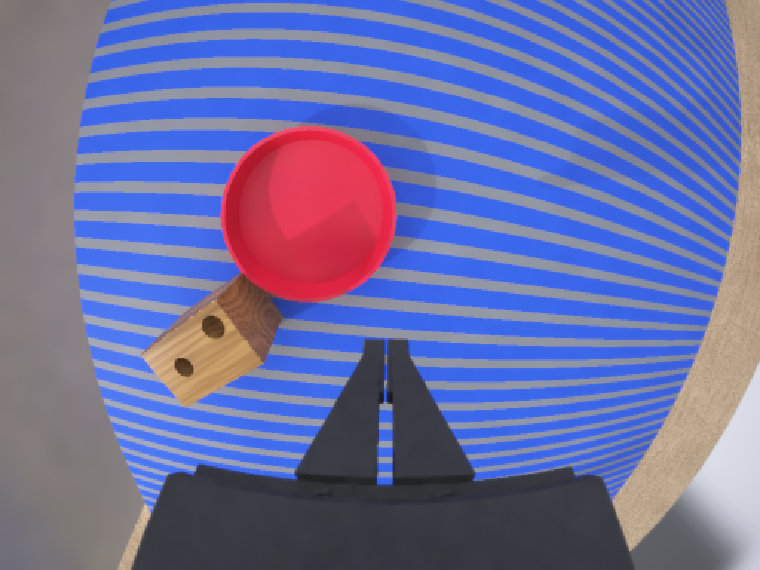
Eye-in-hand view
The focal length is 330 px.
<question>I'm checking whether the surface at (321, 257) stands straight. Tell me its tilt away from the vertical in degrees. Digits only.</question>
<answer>90</answer>
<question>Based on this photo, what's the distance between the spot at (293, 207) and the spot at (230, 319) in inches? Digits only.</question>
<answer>4.0</answer>
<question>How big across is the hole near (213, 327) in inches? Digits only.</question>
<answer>0.6</answer>
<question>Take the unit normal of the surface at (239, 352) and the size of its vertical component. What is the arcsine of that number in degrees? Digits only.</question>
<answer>90</answer>
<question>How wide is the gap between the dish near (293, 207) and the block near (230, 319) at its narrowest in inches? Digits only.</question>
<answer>0.2</answer>
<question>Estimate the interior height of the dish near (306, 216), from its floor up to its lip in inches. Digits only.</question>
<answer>1.0</answer>
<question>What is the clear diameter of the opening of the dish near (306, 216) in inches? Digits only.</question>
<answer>4.7</answer>
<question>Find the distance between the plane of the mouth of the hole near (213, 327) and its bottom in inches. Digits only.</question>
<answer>0.7</answer>
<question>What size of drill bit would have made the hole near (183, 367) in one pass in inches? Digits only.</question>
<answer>0.6</answer>
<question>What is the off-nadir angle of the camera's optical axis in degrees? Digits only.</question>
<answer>19</answer>
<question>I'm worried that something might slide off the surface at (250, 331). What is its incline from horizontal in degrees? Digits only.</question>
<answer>89</answer>
